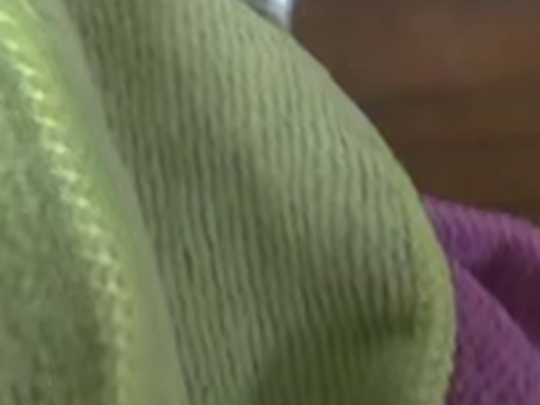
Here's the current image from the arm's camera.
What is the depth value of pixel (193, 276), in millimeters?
Around 110 millimeters.
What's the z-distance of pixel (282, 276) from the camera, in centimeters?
Around 11.4 centimeters.
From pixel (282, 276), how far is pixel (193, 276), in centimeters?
Around 1.2 centimeters.
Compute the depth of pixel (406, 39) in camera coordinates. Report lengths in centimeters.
Around 20.6 centimeters.
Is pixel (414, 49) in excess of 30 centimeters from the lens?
No.
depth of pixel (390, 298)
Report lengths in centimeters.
Around 11.5 centimeters.
